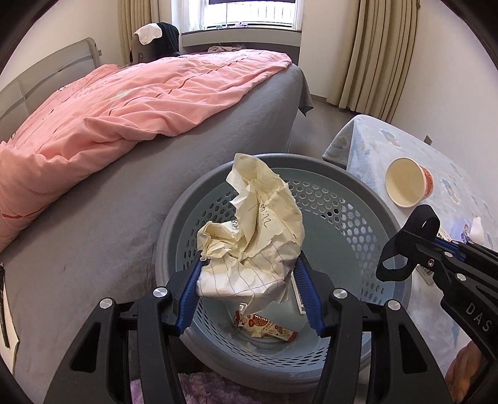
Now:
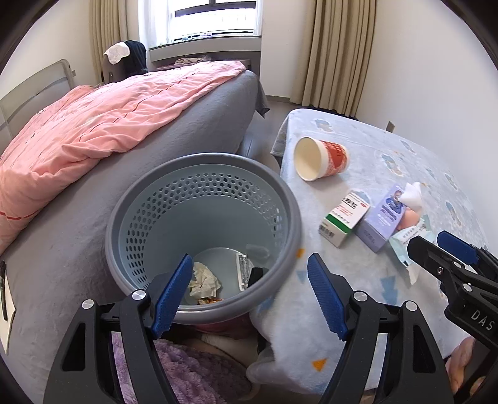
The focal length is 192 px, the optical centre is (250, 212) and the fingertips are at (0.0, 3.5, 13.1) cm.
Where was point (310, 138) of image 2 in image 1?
[409, 159]
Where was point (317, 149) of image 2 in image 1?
[421, 176]
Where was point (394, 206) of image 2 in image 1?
[466, 242]
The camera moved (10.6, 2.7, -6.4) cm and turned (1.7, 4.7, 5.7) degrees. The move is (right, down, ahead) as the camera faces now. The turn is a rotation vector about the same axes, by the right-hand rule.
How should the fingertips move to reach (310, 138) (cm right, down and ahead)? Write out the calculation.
Match in image 1: (409, 159)
Lens distortion: too large to triangulate
Depth ≈ 26.7 cm
Right of the camera ≈ 9.2 cm
Down from the camera ≈ -11.2 cm
From the fingertips = (right, down, depth) - fingertips = (9.2, -11.2, 26.7) - (0.0, 3.5, 13.1) = (9.2, -14.7, 13.6) cm
Would closing now pinch that exact spot? no
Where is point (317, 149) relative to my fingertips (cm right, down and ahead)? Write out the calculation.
Match in image 1: (421, 176)
Lens distortion: too large to triangulate
Depth ≈ 26.3 cm
Right of the camera ≈ 10.1 cm
Down from the camera ≈ -9.3 cm
From the fingertips = (right, down, depth) - fingertips = (10.1, -9.3, 26.3) - (0.0, 3.5, 13.1) = (10.1, -12.8, 13.2) cm
Would closing now pinch that exact spot? no
